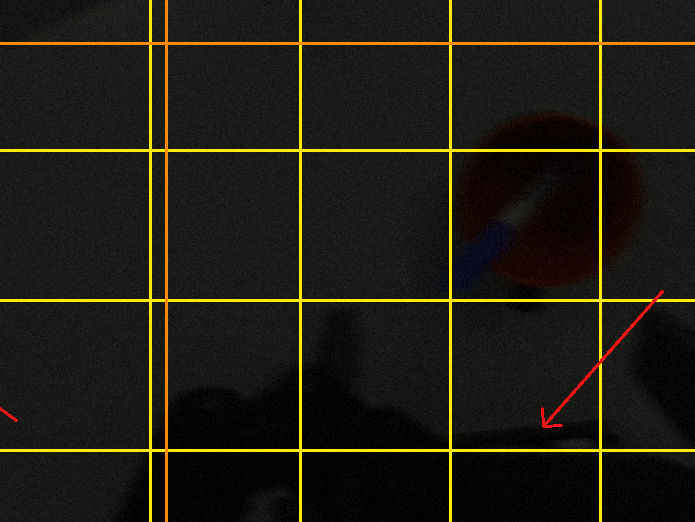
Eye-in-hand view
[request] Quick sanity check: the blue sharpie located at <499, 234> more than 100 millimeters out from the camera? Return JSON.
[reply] {"result": true}
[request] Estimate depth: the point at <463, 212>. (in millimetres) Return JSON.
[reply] {"result_mm": 273}
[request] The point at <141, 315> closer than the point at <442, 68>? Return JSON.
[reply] {"result": false}
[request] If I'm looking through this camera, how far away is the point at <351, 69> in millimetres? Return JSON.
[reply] {"result_mm": 350}
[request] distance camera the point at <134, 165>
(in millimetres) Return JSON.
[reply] {"result_mm": 421}
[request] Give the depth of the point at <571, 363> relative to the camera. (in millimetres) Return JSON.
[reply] {"result_mm": 370}
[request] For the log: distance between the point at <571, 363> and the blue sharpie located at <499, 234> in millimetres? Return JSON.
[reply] {"result_mm": 158}
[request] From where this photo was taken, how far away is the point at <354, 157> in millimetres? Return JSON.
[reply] {"result_mm": 369}
